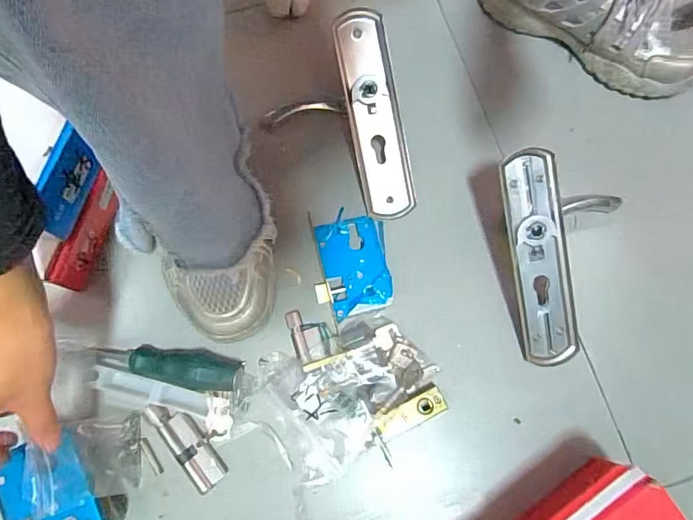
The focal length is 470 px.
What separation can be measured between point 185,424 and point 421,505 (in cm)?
21.9

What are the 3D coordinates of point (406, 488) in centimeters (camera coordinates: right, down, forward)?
(5.3, 20.0, 41.2)

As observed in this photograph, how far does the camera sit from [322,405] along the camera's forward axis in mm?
403

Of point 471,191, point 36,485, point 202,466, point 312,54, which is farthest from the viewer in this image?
point 312,54

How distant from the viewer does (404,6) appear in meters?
0.532

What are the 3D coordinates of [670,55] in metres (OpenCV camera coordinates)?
(0.313, -0.198, 0.454)

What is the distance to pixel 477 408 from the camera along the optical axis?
0.425 meters

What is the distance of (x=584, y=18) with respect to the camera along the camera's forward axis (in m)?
0.468

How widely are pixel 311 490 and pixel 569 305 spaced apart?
28.4 centimetres

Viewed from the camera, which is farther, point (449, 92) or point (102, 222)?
point (449, 92)

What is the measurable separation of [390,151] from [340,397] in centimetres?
23.9

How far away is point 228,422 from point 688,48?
0.559 metres

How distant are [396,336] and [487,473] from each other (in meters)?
0.141

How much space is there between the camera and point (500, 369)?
433 mm

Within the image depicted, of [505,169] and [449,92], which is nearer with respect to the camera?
[505,169]

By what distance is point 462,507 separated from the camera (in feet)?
1.333

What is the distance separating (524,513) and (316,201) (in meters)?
0.337

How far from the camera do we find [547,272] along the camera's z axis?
0.422 m

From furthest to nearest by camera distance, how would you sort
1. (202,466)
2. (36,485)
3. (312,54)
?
1. (312,54)
2. (202,466)
3. (36,485)

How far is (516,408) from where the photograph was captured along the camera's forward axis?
16.75 inches

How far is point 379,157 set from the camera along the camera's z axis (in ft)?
1.536

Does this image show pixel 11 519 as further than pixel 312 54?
No

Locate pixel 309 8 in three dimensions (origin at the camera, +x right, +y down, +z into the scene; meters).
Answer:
(-0.042, -0.282, 0.528)
